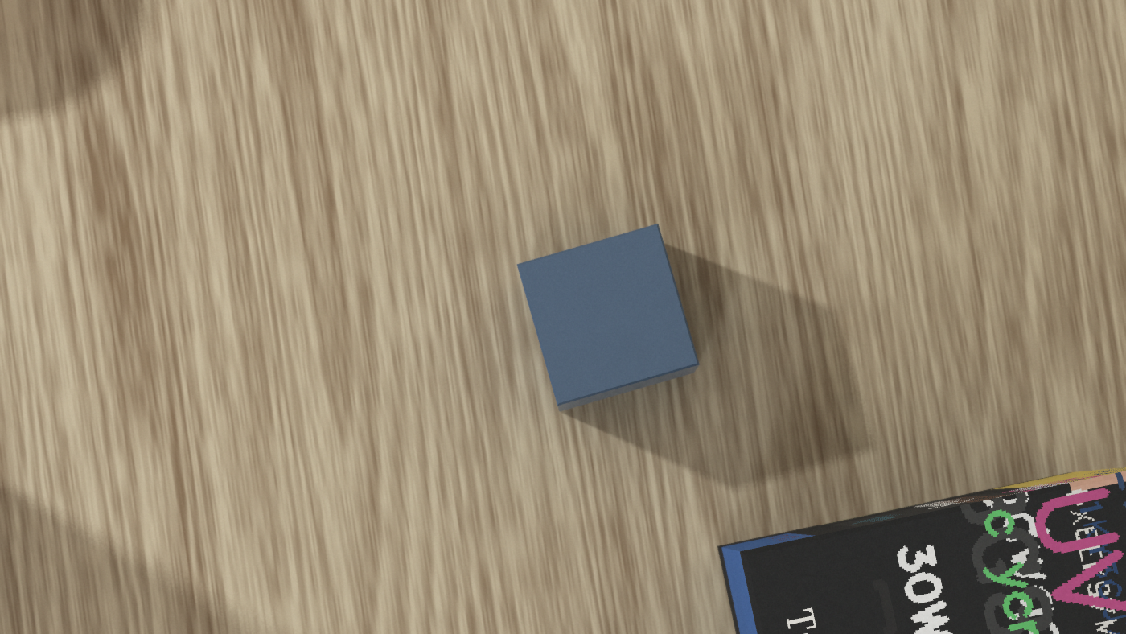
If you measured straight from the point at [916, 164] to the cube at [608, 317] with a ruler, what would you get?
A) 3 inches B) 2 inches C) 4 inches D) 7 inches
A
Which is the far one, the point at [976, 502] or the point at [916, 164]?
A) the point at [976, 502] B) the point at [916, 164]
B
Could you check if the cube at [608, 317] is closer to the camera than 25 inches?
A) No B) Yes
B
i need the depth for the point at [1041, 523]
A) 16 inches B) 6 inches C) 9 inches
A
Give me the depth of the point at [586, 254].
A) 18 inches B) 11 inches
A
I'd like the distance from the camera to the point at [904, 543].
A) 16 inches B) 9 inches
A
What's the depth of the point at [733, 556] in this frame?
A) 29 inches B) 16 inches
B
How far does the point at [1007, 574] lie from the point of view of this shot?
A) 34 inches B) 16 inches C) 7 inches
B
